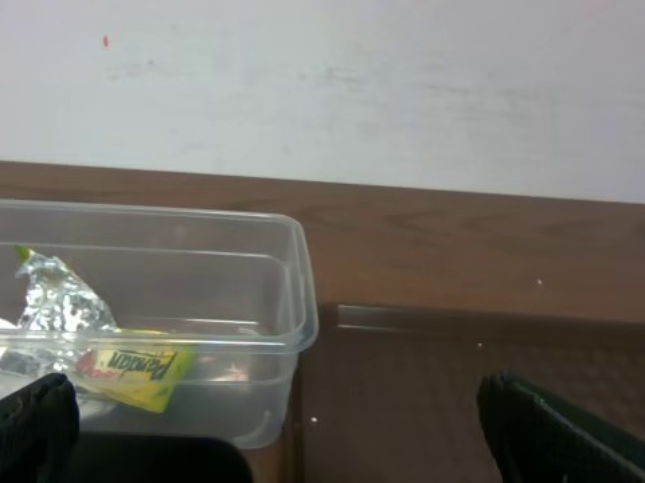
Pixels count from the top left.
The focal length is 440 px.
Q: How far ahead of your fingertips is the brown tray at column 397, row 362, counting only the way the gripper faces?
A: about 0.187 meters
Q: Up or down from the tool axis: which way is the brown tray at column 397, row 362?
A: down
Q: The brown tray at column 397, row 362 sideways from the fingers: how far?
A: right 0.092 meters
